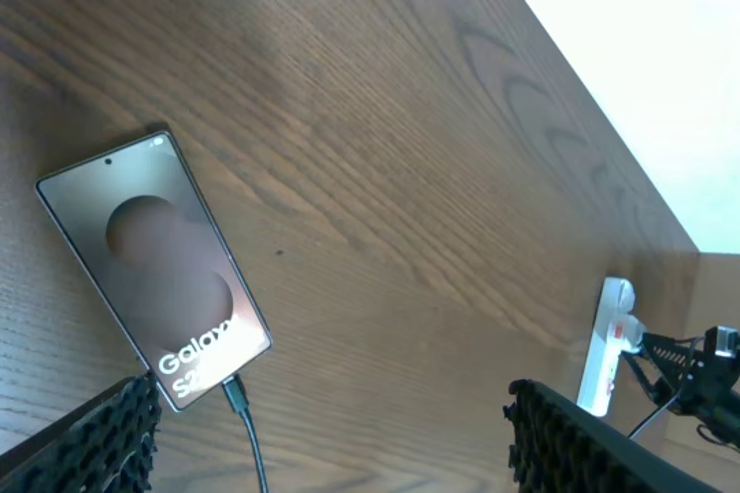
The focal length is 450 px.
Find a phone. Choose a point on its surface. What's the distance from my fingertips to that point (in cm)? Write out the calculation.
Where the fingertips would meet: pixel (341, 404), depth ≈ 9.5 cm
Phone: pixel (125, 203), depth ≈ 25.5 cm
Ahead = object depth − fingertip depth = 25.5 − 9.5 = 16.0 cm
Right of the fingertips ≈ -12.6 cm
Down from the fingertips ≈ -5.9 cm
Straight-line distance = √(ahead² + right² + down²) = √(16.0² + (-12.6)² + (-5.9)²) = 21.2 cm
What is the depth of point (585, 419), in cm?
7.3
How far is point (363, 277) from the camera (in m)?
0.382
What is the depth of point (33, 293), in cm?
23.8
